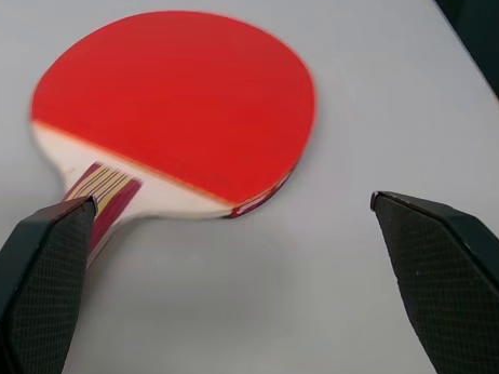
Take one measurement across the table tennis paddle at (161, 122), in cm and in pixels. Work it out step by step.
True size: about 15.6 cm
Edges: (49, 158), (310, 76)
Size in the image = sqrt((310 - 49)^2 + (158 - 76)^2) = 274 px
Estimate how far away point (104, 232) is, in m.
0.178
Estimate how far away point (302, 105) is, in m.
0.237
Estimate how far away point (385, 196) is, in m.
0.102
